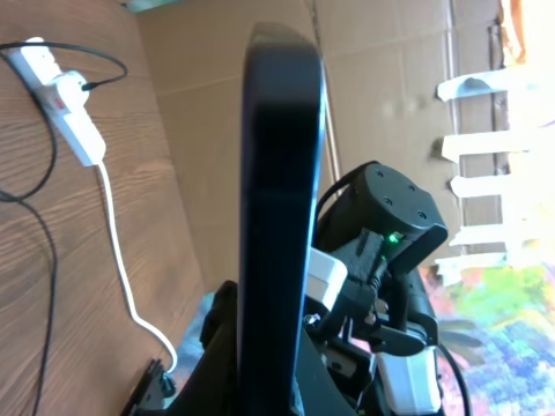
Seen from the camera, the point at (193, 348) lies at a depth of 98.2 cm.
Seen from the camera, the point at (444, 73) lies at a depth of 95.3 cm.
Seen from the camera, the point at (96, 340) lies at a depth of 57.6 cm.
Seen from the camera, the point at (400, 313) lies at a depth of 29.9 cm.
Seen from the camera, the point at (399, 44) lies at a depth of 93.9 cm.
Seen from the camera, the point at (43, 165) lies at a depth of 51.7 cm.
